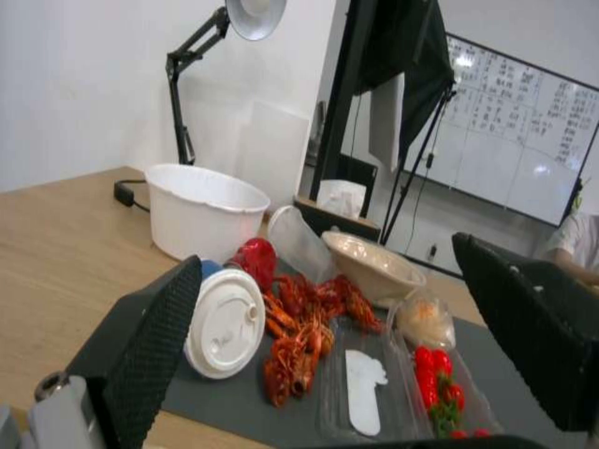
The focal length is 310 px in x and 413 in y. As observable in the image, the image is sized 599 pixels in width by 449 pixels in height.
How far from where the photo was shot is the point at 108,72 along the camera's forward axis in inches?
31.19

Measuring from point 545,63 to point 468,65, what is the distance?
70.2 cm

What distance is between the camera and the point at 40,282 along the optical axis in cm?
35.1

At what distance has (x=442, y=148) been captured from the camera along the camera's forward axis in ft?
8.373

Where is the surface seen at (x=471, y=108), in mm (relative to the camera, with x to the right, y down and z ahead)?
(1404, -751, 2487)

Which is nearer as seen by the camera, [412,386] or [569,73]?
[412,386]

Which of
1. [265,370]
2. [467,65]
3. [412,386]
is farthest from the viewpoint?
[467,65]

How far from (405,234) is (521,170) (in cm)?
105.2

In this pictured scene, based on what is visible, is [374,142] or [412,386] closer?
[412,386]

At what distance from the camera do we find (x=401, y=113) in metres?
1.294

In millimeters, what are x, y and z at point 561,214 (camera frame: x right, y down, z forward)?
(2318, -109, 2679)

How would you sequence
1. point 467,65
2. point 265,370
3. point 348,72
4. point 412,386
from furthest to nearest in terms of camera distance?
point 467,65 > point 348,72 > point 412,386 > point 265,370

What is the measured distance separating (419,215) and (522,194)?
2.804ft

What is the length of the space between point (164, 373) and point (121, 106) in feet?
2.929

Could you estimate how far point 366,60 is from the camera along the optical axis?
1002 millimetres

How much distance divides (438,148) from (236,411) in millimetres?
2665

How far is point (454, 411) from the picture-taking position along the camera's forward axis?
1.141 feet

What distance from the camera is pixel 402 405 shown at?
35.3 centimetres

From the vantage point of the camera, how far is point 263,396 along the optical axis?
311 millimetres

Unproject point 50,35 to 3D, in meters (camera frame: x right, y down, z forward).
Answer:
(-0.651, -0.380, 0.775)

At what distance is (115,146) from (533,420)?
999 mm

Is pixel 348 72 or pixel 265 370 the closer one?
pixel 265 370

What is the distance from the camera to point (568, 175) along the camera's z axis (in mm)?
2607
